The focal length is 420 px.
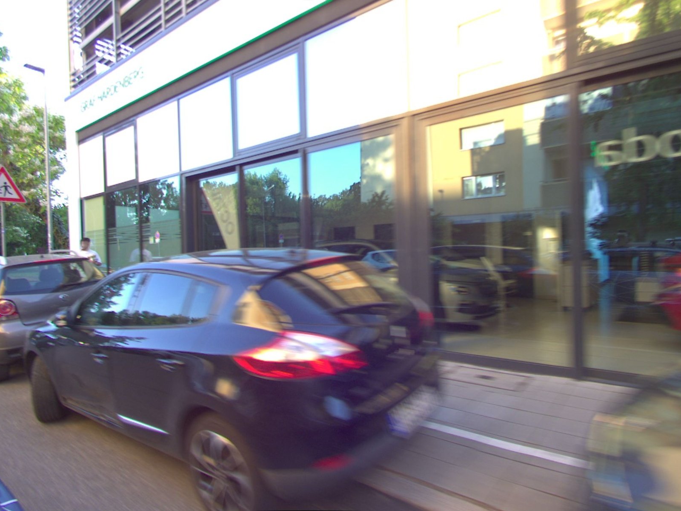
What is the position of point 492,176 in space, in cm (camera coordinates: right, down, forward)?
(168, -85, 483)

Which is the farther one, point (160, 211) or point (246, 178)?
point (160, 211)

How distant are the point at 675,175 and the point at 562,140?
13240 millimetres

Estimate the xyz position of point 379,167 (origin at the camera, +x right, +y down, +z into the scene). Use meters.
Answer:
(2.54, -5.77, 28.86)

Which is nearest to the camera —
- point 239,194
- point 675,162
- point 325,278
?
point 325,278

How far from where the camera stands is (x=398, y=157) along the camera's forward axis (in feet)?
17.9

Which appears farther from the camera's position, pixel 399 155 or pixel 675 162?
pixel 675 162

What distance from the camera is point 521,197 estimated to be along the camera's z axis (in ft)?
15.4

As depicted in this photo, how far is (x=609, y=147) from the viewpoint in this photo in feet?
64.3

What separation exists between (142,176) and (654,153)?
53.7ft

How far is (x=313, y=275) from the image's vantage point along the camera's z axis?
2.42 metres

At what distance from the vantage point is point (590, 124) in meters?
4.36

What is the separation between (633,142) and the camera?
15618 millimetres

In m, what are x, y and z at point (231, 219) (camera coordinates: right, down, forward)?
(-2.11, -0.67, 8.09)

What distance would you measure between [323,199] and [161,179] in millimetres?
7010

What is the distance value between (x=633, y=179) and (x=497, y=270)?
1417 cm

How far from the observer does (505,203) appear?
4795 millimetres

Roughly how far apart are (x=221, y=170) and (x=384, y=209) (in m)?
15.7

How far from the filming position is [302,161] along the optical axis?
6.45 metres

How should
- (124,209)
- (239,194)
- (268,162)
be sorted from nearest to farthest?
1. (268,162)
2. (239,194)
3. (124,209)

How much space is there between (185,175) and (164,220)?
123ft

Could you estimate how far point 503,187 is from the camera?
15.8 ft

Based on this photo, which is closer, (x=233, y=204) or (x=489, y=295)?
(x=489, y=295)
